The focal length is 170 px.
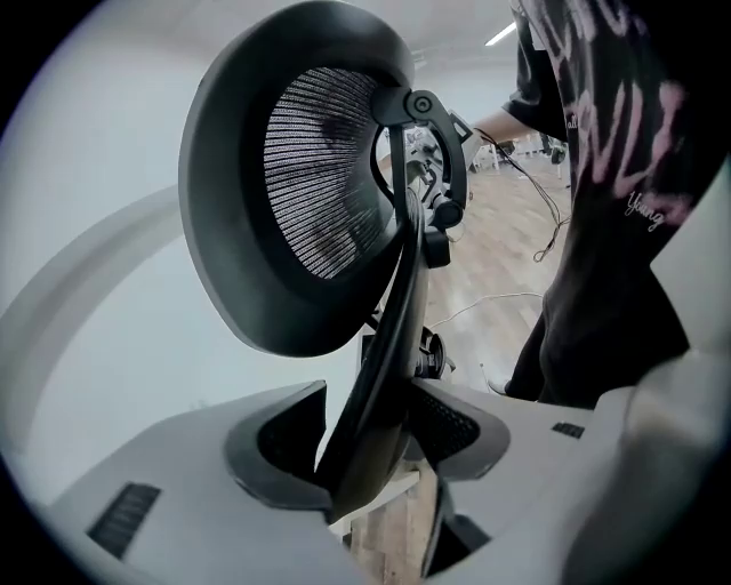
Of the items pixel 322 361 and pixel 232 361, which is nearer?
pixel 322 361

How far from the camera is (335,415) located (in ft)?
1.07

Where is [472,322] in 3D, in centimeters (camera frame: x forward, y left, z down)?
(114.1, -77.5, 22.7)

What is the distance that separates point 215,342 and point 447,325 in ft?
4.70

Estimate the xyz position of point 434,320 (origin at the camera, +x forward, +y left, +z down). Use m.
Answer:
(1.346, -0.556, 0.235)

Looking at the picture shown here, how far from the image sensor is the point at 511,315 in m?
1.00

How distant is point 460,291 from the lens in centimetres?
138.2

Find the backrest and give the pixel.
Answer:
(308, 184)

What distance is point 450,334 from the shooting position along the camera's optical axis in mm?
1180

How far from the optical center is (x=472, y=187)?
9.373 feet

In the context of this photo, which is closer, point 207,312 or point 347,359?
point 347,359

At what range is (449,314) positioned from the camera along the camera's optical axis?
1.30 meters

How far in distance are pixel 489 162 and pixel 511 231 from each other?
3.39 metres

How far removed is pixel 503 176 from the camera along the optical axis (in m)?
2.64

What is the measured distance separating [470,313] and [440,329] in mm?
261

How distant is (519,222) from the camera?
1.57m

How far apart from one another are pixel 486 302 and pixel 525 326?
1.165 feet

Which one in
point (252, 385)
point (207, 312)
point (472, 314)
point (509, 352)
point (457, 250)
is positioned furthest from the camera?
point (457, 250)
